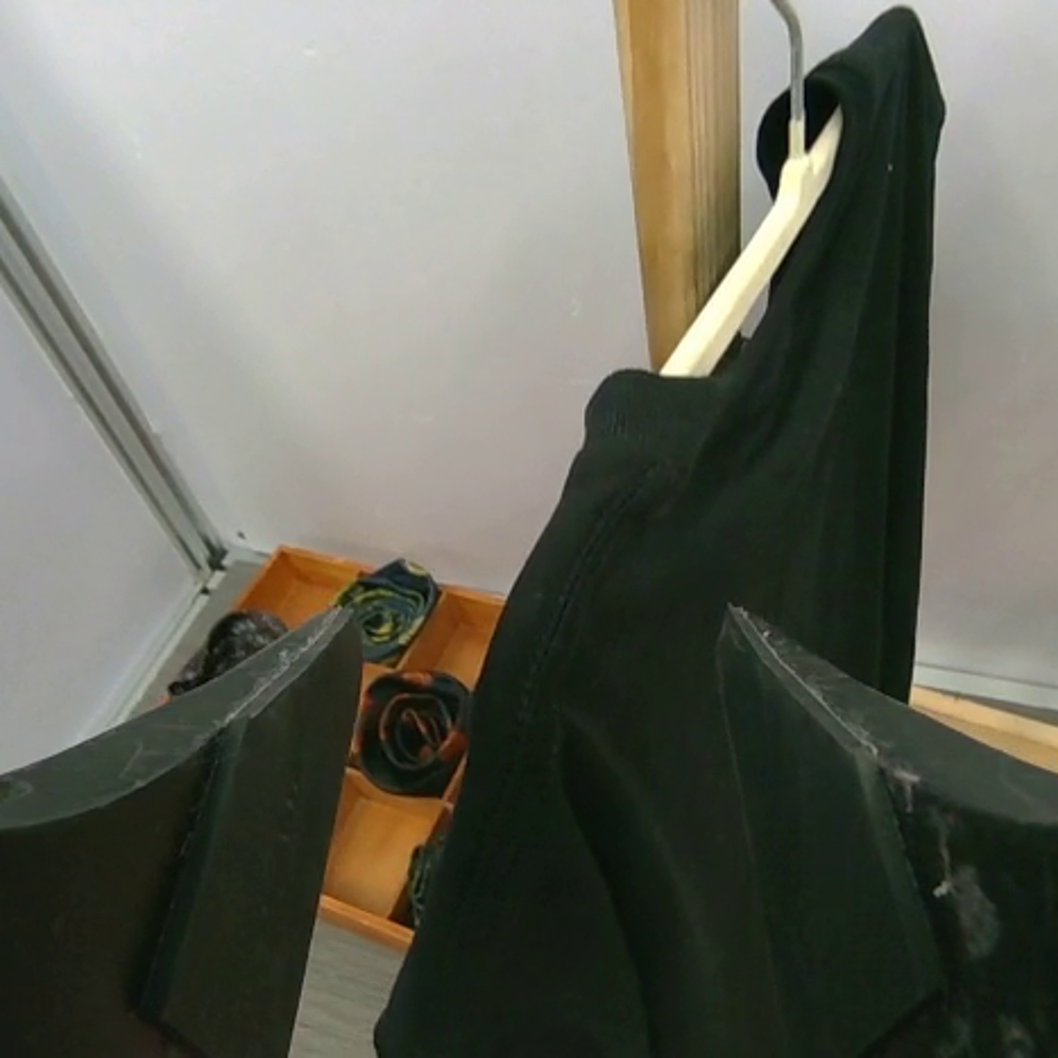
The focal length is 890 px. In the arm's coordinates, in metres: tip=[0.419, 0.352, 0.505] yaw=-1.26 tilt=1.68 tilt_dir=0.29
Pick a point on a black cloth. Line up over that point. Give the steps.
Black cloth: at (603, 893)
Spot straight below the gripper: (536, 630)
Offset right in the picture: about 0.005 m
Offset up in the picture: about -0.018 m
Picture right, in the arm's axes = (cos(yaw), sin(yaw)) = (cos(-1.26), sin(-1.26)) = (0.306, -0.952)
Picture up, in the arm's axes = (-sin(yaw), cos(yaw)) = (0.952, 0.306)
Move = offset right * picture right + offset up * picture up = 0.005 * (0.306, -0.952) + (-0.018) * (0.952, 0.306) = (-0.016, -0.010) m
Target = tip + move = (0.419, 0.352) + (-0.016, -0.010) = (0.403, 0.342) m
Distance to move = sqrt((-0.016)^2 + (-0.010)^2) = 0.019 m
Lined up before moving (within 0.02 m)? 0.019 < 0.02, so yes
